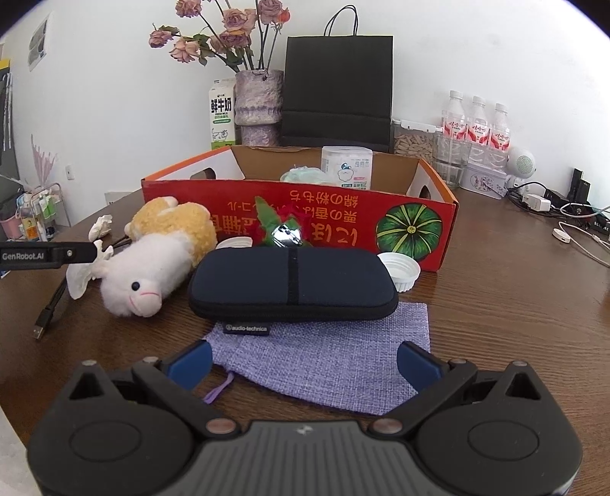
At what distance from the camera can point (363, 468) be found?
42 millimetres

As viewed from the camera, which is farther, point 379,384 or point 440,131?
point 440,131

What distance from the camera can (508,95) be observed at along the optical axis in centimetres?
46.2

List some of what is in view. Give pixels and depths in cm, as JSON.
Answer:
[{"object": "purple woven pouch", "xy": [324, 362], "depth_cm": 16.2}, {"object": "box wall", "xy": [305, 217], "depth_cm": 23.4}]

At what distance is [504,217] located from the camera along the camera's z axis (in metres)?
0.404

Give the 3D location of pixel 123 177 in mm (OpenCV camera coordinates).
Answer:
(-787, -423, 989)

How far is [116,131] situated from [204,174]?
935 millimetres

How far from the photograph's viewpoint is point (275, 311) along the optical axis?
0.169m

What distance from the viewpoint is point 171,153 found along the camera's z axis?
2.834 feet

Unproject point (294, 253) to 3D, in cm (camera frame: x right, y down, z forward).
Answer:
(-0.8, -1.6, 20.2)

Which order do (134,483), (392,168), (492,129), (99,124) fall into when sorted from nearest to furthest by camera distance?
(134,483), (392,168), (492,129), (99,124)

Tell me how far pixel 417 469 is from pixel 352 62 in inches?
26.37

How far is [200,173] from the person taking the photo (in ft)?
1.212

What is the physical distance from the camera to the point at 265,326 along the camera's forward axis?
0.177m

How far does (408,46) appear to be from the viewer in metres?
0.491

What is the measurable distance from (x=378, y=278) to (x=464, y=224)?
0.255 metres

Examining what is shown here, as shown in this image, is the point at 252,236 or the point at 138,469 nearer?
the point at 138,469

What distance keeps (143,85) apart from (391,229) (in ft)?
3.490
